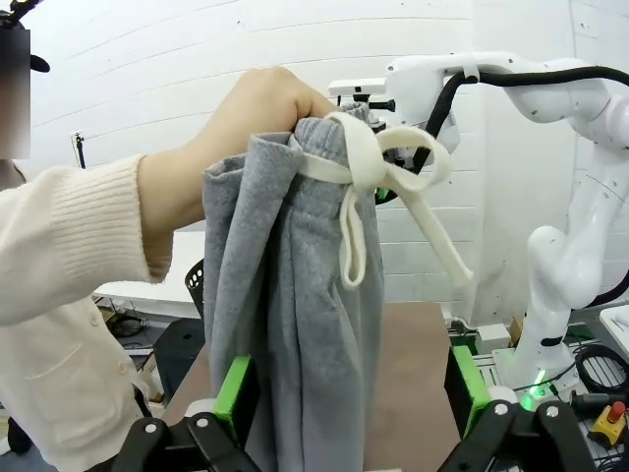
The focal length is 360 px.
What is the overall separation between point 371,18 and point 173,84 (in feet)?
3.571

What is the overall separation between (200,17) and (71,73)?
0.982 metres

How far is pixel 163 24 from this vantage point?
5.181ft

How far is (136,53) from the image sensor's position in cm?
165.4

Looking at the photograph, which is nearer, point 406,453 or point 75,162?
point 406,453

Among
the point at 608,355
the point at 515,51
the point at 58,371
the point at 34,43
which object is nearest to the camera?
the point at 58,371

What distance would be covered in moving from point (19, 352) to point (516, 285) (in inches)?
81.83

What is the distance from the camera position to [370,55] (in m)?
1.535

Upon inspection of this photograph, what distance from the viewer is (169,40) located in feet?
5.295

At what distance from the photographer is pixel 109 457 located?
0.510 metres

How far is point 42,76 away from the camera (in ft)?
5.707

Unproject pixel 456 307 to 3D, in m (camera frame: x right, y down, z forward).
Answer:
(0.815, 0.380, 1.882)

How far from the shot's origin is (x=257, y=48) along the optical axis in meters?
1.589

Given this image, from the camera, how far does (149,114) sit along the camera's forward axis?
1.774 meters

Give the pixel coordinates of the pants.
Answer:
[296, 325]

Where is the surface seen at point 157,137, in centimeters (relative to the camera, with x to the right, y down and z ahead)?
(-87.2, -57.9, 181.5)

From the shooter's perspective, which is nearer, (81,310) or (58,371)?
(58,371)

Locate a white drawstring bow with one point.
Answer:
[378,167]

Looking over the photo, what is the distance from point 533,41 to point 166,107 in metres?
1.949
